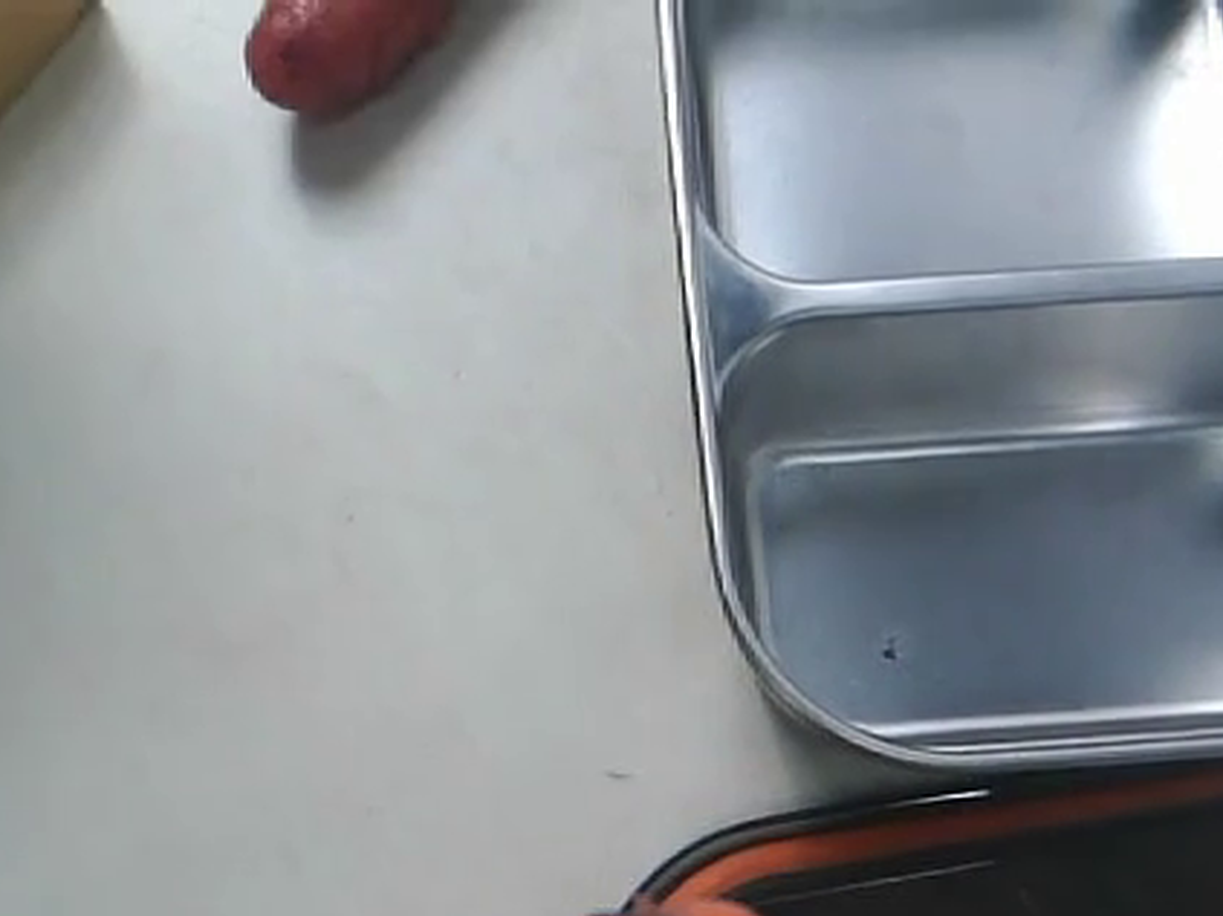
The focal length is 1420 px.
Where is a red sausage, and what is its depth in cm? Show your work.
Pixel: (319, 56)
Opposite edges: (247, 59), (414, 59)
Size in pixels = 414 - 247 = 167 px
Real size ≈ 3.8 cm
Depth = focal length × real size / size in pixels = 1420 × 3.8 / 167 = 32.3 cm
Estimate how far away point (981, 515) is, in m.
0.308
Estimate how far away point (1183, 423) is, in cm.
31.4
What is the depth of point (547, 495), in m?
0.309
